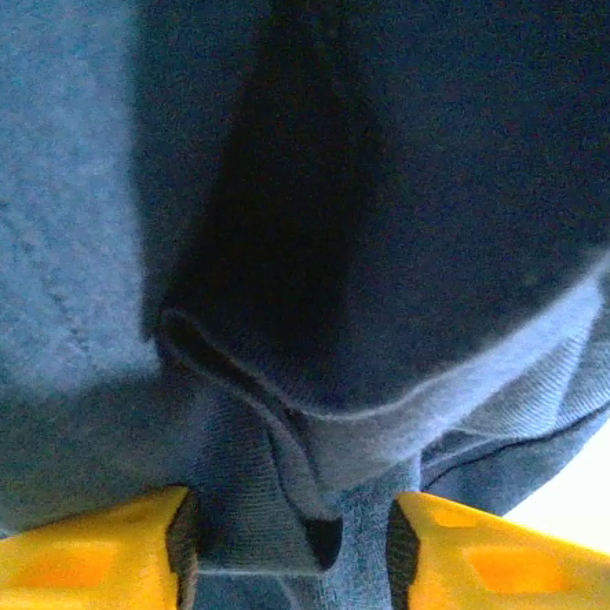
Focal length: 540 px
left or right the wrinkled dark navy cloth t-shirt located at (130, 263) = left
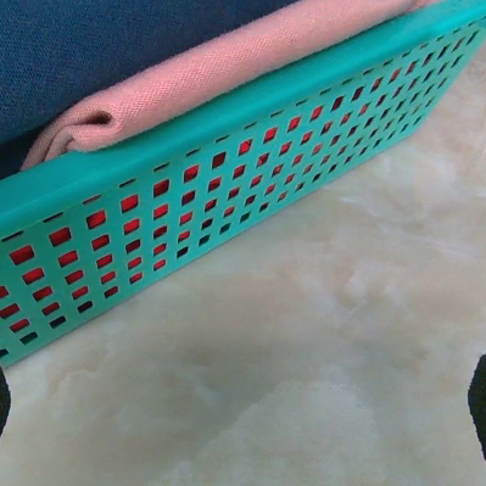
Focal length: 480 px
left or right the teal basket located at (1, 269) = left
